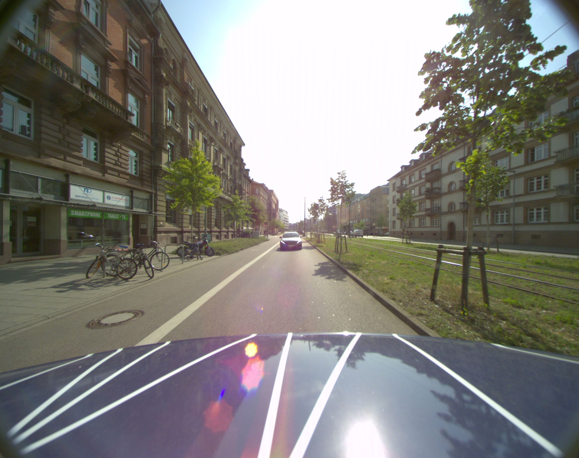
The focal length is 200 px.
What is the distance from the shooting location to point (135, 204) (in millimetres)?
15470

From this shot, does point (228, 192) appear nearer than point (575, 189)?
No

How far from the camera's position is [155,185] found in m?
16.0

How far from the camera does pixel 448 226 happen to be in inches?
1294

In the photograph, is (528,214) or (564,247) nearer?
(564,247)

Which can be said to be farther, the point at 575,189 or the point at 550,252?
the point at 550,252

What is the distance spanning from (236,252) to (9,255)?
33.4ft

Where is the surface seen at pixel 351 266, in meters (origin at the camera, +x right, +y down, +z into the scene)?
(3.06, 1.77, 10.23)

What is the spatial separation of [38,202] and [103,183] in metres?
3.27

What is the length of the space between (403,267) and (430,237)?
33.8 m

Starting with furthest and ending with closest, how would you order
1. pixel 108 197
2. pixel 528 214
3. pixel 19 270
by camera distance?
pixel 528 214, pixel 108 197, pixel 19 270

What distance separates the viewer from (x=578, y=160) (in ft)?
56.0

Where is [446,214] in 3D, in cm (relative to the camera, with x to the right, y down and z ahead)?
(2556, -281, 3332)

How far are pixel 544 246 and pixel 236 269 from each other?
29581 mm

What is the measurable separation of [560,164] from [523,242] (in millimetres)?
8014

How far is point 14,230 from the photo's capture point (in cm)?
856

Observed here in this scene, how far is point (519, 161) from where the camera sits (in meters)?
22.4

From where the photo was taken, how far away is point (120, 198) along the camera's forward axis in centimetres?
1287

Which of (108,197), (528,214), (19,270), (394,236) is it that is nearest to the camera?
(19,270)

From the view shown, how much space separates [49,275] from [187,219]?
1365 centimetres

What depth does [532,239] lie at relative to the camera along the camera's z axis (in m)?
21.2

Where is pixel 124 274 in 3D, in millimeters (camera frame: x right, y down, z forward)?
(-5093, 1310, 6232)

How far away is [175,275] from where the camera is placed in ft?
25.6
